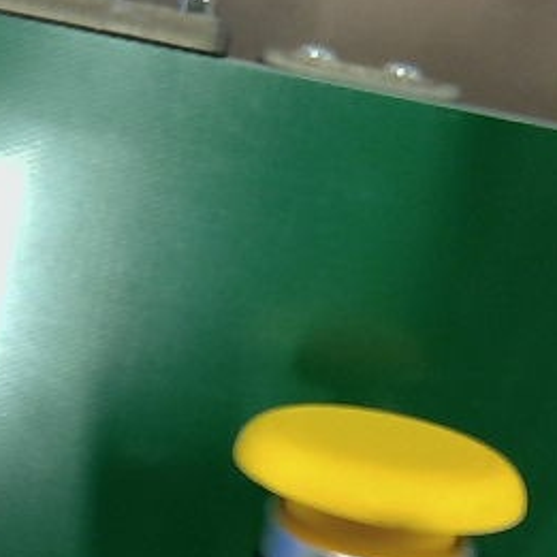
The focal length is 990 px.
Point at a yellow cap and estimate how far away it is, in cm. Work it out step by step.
Pixel: (380, 470)
Endpoints: (236, 450), (520, 518)
Apparent span = √((520 − 236)² + (518 − 450)²) = 292 px
Real span ≈ 4.2 cm
Depth = focal length × real span ÷ apparent span = 990 × 4.2 ÷ 292 = 14.2 cm
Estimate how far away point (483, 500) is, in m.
0.138
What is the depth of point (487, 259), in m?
0.165
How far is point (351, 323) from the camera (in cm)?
16.7
